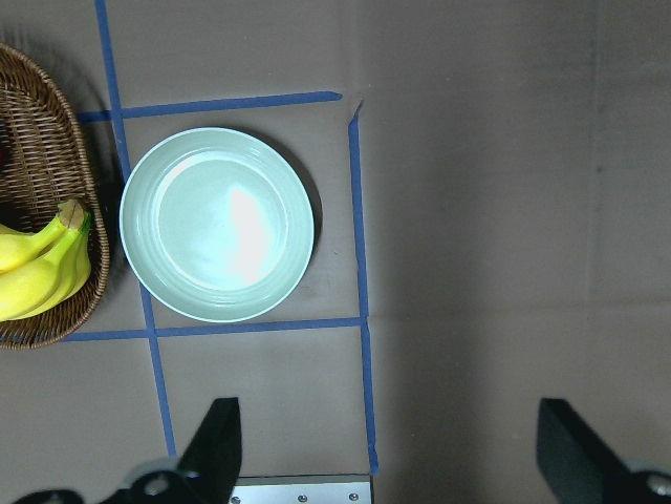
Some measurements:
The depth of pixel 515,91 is 47.3 centimeters.
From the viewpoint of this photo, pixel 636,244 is 51.6 centimeters away.
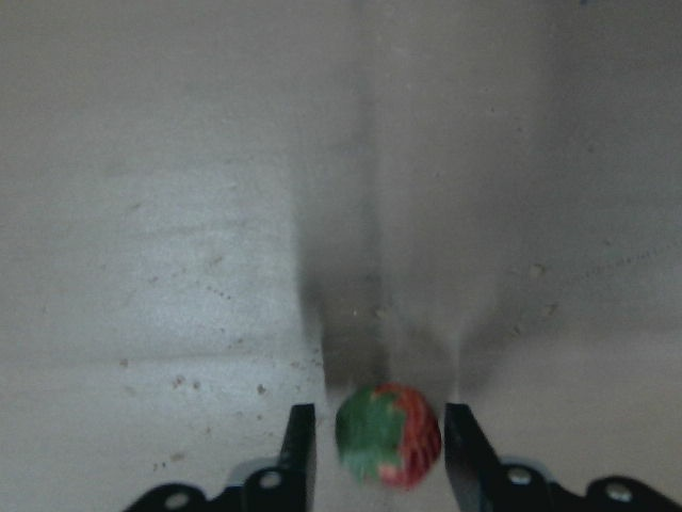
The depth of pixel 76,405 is 17.0 centimeters.
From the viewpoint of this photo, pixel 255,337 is 16.4 centimeters away.
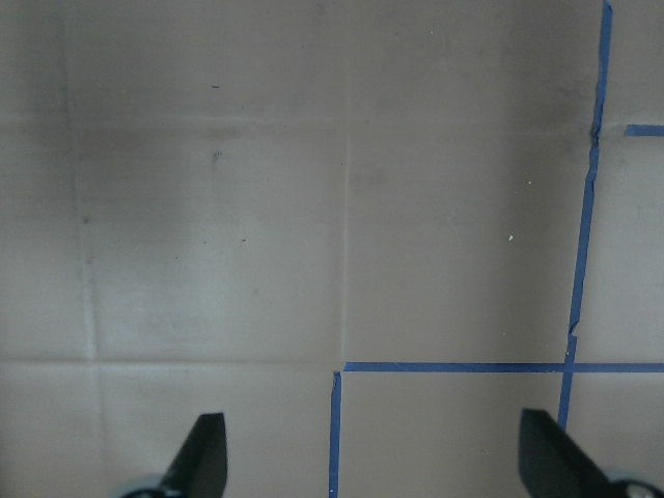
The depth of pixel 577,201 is 46.1 centimeters.
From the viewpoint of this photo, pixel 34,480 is 49.8 centimeters away.
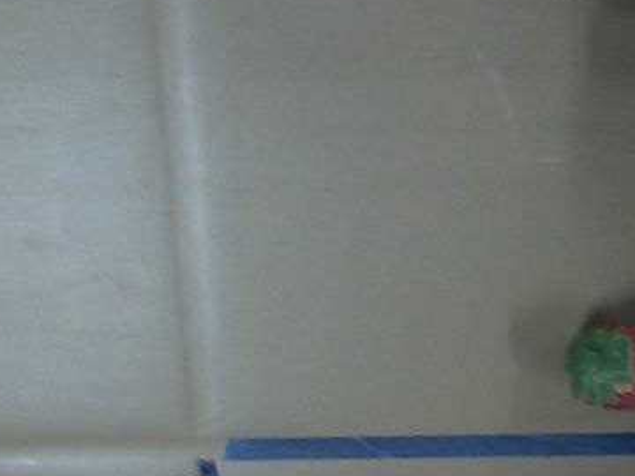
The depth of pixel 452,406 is 31.6 centimeters.
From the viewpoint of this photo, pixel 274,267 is 30.2 centimeters away.
